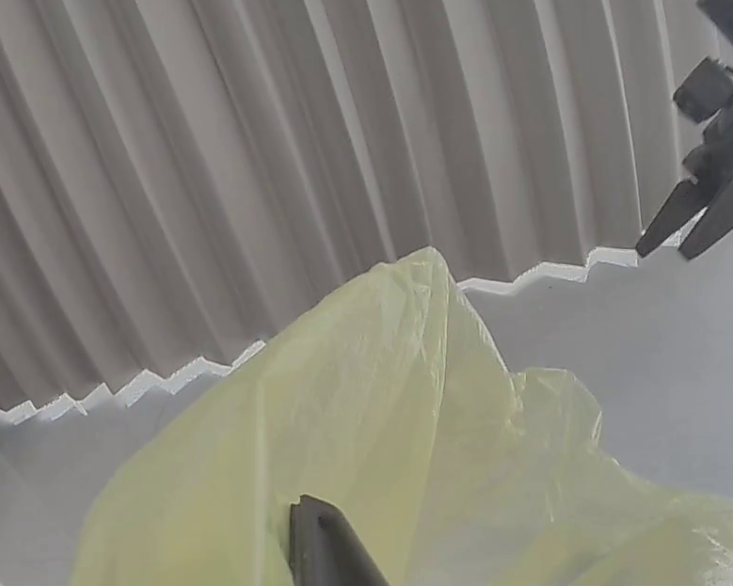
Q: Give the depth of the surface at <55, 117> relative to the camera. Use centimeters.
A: 123.4cm.
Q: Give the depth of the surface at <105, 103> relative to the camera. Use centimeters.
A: 119.4cm.
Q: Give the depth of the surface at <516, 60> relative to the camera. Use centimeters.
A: 127.7cm.
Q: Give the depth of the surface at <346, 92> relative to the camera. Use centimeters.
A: 129.2cm.
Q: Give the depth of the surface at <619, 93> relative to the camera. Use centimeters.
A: 126.0cm.
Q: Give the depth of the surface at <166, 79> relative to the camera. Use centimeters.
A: 119.5cm.
